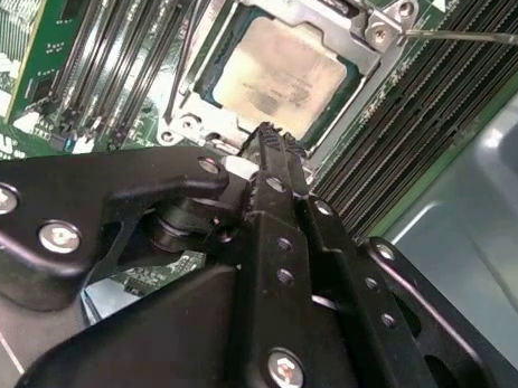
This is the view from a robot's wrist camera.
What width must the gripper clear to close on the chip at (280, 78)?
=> approx. 4.3 centimetres
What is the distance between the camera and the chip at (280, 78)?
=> approx. 17.4 centimetres
